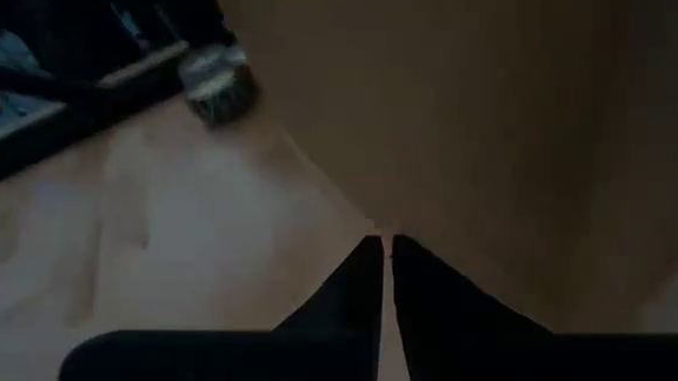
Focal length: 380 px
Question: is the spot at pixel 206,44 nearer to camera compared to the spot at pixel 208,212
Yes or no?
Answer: no

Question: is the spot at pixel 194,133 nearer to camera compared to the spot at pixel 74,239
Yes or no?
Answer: no

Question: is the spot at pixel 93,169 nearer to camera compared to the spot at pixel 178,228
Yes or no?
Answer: no

